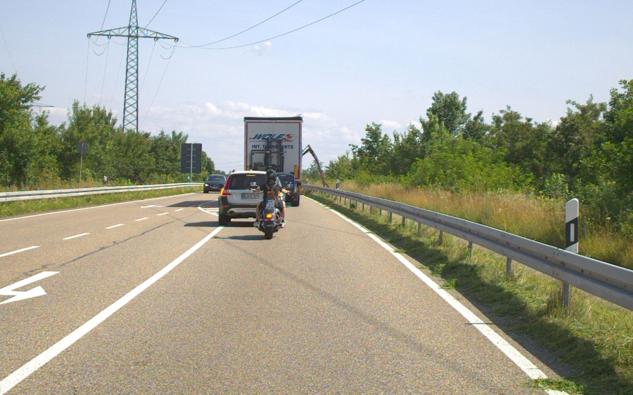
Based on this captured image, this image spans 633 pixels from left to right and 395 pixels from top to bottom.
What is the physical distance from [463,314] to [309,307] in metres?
1.73

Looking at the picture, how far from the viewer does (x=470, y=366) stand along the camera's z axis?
10.5 metres

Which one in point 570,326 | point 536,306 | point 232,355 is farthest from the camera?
point 536,306

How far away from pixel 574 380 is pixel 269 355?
258 centimetres

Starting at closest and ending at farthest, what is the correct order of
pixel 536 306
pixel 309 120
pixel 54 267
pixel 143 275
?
pixel 536 306, pixel 143 275, pixel 54 267, pixel 309 120

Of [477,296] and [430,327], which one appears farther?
[477,296]

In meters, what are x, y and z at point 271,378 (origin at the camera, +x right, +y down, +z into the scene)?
(-0.33, 1.33, 9.86)

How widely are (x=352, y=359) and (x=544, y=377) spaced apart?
165cm

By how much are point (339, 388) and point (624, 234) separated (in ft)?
58.2

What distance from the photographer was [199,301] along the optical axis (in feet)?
50.7

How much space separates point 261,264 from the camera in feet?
71.5

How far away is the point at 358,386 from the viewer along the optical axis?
31.1 feet

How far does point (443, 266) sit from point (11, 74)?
47049 millimetres

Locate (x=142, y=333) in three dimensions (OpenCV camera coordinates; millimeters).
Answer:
(-1610, 1252, 12400)

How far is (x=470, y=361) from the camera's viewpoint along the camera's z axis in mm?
10863

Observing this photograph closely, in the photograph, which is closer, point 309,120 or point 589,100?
point 309,120

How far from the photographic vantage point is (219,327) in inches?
508

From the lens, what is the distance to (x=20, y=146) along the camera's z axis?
212 ft

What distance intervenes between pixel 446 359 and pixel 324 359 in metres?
0.98

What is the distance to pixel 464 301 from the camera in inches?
622

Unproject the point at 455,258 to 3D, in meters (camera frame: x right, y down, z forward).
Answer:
(2.28, 0.99, 22.00)

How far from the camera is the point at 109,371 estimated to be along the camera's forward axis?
10084 mm
